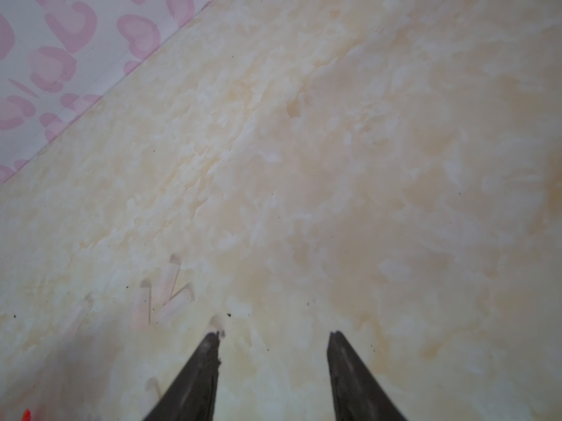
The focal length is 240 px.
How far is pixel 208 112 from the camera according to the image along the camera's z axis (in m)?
0.284

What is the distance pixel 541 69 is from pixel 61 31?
1.785 feet

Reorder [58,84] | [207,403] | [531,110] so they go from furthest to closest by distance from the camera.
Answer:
[58,84] → [531,110] → [207,403]

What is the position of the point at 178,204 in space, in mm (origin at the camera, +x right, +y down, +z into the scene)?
(-115, -6, 260)

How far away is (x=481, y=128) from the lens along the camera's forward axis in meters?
0.184

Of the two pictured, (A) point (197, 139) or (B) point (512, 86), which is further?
(A) point (197, 139)

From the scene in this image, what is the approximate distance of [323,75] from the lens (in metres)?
0.244

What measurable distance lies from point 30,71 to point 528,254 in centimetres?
60.9

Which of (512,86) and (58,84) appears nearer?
(512,86)

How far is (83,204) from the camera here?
317mm

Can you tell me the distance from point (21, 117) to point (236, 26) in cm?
39.4

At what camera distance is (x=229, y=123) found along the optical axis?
0.880ft

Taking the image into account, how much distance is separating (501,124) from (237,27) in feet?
0.999

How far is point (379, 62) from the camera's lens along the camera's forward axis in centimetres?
22.7

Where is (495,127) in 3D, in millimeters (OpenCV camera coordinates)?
(158, -58, 181)

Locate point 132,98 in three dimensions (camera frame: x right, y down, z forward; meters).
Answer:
(-0.224, -0.158, 0.346)

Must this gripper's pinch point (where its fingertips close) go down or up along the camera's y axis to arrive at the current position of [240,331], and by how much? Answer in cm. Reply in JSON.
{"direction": "down", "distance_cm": 4.6}

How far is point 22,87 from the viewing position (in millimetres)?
351

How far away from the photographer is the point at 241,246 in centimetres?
22.1

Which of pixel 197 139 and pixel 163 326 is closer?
pixel 163 326

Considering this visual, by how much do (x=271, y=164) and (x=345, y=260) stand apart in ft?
0.362

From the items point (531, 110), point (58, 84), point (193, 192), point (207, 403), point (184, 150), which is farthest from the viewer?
point (58, 84)

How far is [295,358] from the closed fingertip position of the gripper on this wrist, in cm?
10.4

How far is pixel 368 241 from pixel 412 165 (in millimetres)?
67

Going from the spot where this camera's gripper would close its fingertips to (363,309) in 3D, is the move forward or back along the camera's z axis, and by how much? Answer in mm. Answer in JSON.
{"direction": "forward", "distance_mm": 82}

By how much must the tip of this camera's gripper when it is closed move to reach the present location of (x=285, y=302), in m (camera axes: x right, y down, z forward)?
(0.008, 0.021, 0.100)

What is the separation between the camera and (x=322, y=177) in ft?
0.702
